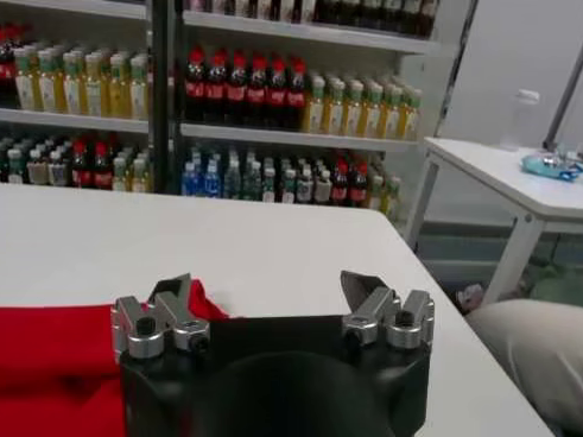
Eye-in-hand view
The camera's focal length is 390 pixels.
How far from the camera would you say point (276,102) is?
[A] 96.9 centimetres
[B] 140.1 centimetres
[B] 140.1 centimetres
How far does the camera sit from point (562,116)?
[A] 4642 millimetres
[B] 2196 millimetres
[B] 2196 millimetres
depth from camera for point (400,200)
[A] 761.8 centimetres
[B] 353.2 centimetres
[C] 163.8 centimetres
[C] 163.8 centimetres
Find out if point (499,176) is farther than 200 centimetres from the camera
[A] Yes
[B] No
[B] No
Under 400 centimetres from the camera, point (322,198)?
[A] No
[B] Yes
[B] Yes
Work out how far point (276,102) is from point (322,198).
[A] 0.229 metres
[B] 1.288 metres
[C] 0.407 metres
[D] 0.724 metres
[C] 0.407 metres
